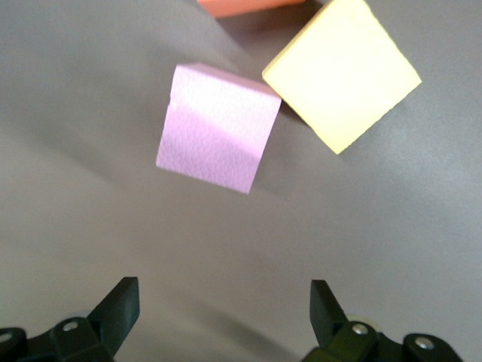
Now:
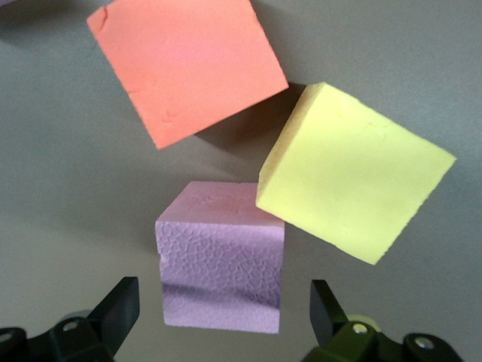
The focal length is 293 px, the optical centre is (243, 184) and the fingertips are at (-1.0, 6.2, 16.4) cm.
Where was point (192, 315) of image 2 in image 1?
[181, 161]
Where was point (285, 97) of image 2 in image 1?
[303, 13]
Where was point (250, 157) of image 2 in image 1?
[259, 57]
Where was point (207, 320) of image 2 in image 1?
[192, 168]
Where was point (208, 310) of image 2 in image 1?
[196, 159]
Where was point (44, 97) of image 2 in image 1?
out of view
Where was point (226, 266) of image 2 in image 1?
[225, 123]
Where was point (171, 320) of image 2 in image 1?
[161, 163]
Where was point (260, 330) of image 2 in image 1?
[234, 187]
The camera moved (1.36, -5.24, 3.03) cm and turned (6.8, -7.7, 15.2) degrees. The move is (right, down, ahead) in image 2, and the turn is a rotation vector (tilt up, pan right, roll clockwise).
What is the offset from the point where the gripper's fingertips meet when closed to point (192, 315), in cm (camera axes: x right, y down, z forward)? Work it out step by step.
Same point in image 1: (181, 161)
Lens distortion: small
With the camera's turn undone = (181, 161) rotated by (-6.8, 7.7, -15.2) degrees = (222, 207)
Disparity in y = 207 - 315 = -108 px
Pixels from centre = 207 - 184 = 23 px
Depth = (focal length × move down - pixels from centre × move ahead) / disparity = (293 × (-5.24) - 23 × 3.03) / (-108) = (-1535.32 - 69.69) / (-108) = -1605.01 / (-108) = 14.9 cm
Right of the camera = (x - centre x) × depth / focal length = (192 - 243) × 14.9 / 293 = -2.6 cm
Down from the camera = (y - centre y) × depth / focal length = (315 - 184) × 14.9 / 293 = 6.7 cm
From the fingertips = (right, down, depth) - fingertips = (-2.6, 6.7, 14.9) - (-1.0, 6.2, 16.4) = (-1.6, 0.5, -1.5) cm
Between the fingers? yes
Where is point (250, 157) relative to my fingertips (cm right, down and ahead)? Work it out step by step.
Same point in image 1: (259, 57)
Lens distortion: small
With the camera's turn undone = (259, 57) rotated by (-6.8, 7.7, -15.2) degrees = (269, 90)
Disparity in y = 90 - 157 = -67 px
Pixels from centre = 90 - 184 = -94 px
Depth = (focal length × move down - pixels from centre × move ahead) / disparity = (293 × (-5.24) - (-94) × 3.03) / (-67) = (-1535.32 - (-284.82)) / (-67) = -1250.5 / (-67) = 18.7 cm
Right of the camera = (x - centre x) × depth / focal length = (250 - 243) × 18.7 / 293 = 0.4 cm
Down from the camera = (y - centre y) × depth / focal length = (157 - 184) × 18.7 / 293 = -1.7 cm
From the fingertips = (right, down, depth) - fingertips = (0.4, -1.7, 18.7) - (-1.0, 6.2, 16.4) = (1.4, -7.9, 2.3) cm
Between the fingers? no
